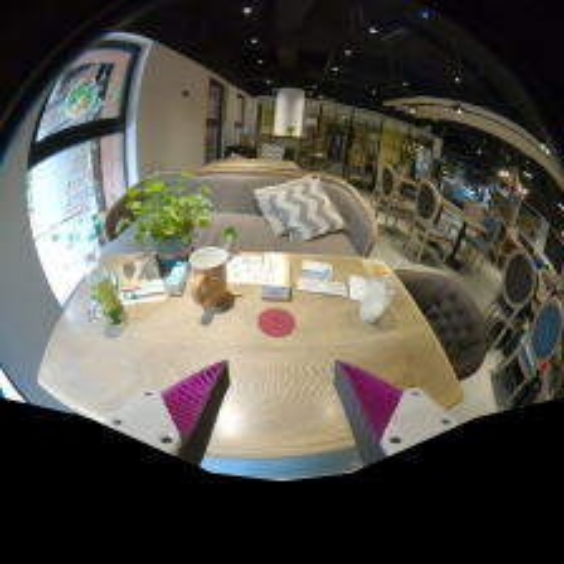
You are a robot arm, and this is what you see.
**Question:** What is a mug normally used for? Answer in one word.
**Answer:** Drinking

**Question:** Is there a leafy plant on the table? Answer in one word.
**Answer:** Yes

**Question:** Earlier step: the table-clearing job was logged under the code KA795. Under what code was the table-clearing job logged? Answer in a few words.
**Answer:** The code KA795

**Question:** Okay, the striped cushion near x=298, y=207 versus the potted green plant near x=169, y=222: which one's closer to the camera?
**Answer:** the potted green plant

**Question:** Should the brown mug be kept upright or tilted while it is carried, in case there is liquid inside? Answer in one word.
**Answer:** Upright

